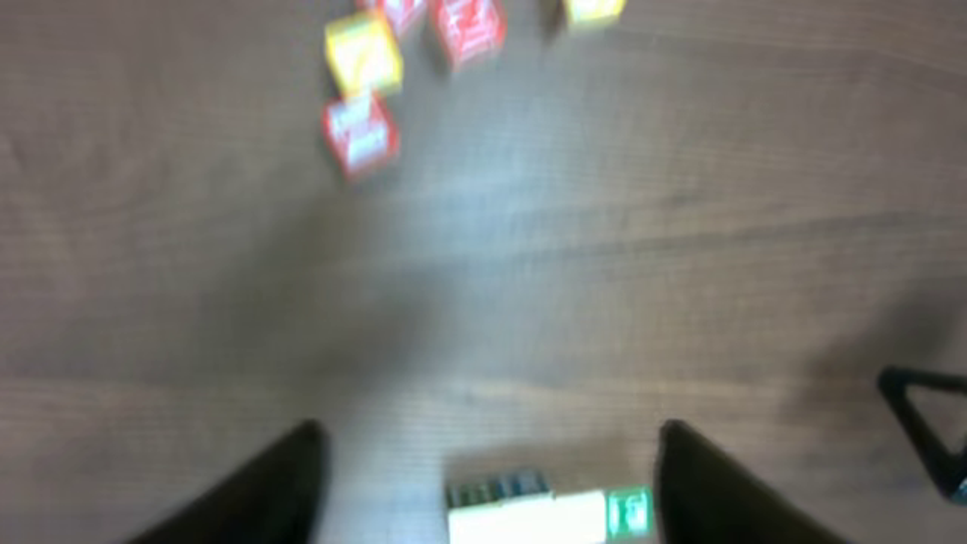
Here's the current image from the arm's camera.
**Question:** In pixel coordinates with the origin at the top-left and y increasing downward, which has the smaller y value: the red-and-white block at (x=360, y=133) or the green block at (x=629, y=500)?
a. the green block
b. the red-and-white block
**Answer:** b

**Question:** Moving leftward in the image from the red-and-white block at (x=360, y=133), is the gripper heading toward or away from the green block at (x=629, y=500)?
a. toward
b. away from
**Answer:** b

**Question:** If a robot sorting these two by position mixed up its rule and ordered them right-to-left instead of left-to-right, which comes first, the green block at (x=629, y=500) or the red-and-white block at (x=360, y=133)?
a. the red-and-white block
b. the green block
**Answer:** b

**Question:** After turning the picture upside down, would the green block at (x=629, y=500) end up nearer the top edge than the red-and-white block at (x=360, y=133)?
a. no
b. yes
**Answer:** b

